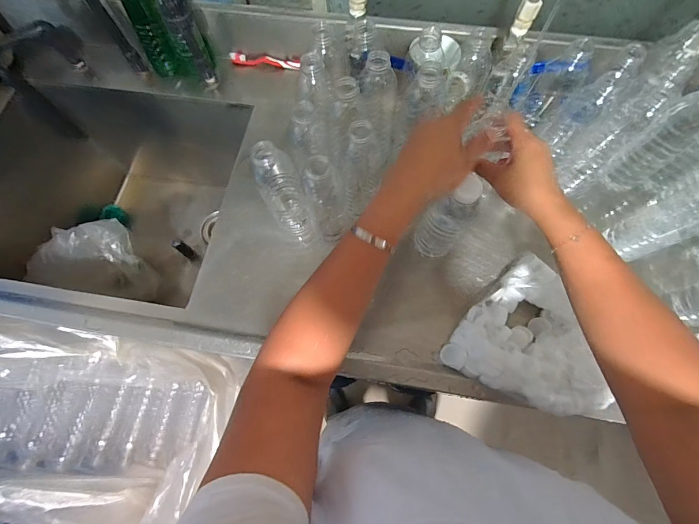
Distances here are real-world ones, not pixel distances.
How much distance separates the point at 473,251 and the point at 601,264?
0.765 feet

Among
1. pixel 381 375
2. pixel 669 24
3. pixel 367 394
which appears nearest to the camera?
pixel 381 375

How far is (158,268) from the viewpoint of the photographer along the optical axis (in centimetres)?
95.1

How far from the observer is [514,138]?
382 mm

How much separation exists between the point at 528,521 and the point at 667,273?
0.588m

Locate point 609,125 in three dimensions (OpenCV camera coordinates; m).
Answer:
(0.392, -0.206, 0.495)

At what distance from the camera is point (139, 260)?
733 mm

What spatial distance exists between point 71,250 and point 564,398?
941 mm

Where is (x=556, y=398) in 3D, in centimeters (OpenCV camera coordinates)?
(27.6, 18.2, 43.9)

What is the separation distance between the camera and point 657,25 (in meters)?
0.613

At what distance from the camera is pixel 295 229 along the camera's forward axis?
1.904ft

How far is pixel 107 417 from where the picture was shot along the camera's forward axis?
748 millimetres

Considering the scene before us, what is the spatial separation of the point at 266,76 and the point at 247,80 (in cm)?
4.7

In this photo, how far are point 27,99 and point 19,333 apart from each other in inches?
21.73

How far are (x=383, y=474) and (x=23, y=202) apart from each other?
1.062 meters

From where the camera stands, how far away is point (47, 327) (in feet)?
1.901

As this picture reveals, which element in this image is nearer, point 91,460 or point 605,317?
point 605,317

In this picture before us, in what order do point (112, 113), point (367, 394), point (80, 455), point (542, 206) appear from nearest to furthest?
point (542, 206) → point (80, 455) → point (112, 113) → point (367, 394)

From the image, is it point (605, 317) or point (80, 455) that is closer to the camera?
point (605, 317)

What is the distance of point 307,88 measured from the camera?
1.521 ft

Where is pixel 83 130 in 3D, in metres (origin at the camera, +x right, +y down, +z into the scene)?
(-0.709, -0.350, 0.875)

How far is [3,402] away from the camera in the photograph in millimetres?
657
